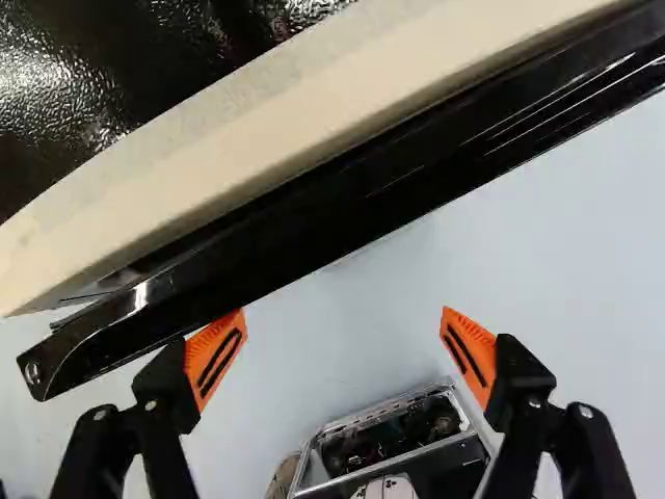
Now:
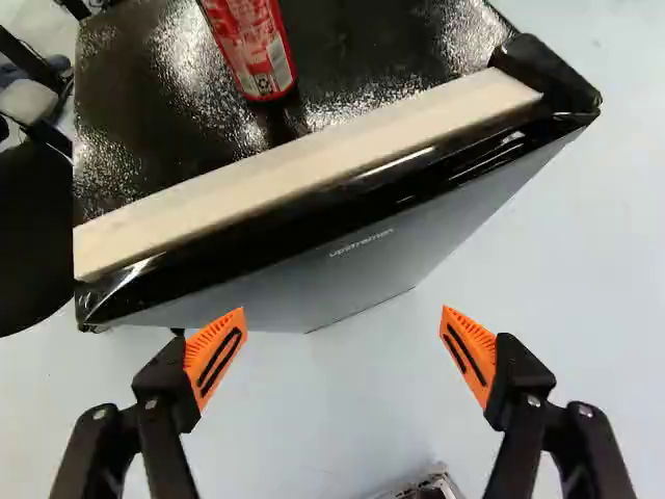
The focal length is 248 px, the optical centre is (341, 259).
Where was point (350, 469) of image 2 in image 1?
[365, 380]
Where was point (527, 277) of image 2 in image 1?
[557, 195]
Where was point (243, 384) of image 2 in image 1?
[261, 317]
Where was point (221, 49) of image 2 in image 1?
out of view
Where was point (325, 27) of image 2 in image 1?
out of view
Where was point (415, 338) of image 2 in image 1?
[427, 267]
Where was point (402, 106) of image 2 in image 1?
out of view
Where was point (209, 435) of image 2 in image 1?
[237, 360]
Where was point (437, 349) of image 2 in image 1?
[450, 277]
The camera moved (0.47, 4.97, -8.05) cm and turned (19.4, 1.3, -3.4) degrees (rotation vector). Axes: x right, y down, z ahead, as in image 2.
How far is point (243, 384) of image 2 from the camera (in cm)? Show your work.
Match in image 1: (261, 317)
Lens distortion: small
Corrected for the turn = (261, 317) rotated by (-19.4, -1.3, 3.4) degrees = (235, 412)
Disparity in y = 412 - 384 = 28 px
Pixels from centre = 412 - 259 = 153 px
Depth = (focal length * move down - pixels from centre * move ahead) / disparity = (248 * 4.97 - 153 * (-8.05)) / 28 = (1232.56 - (-1231.65)) / 28 = 2464.21 / 28 = 88.0 cm
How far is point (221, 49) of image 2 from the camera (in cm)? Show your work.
Match in image 1: out of view, so can't triangulate
Estimated depth: about 19.6 cm
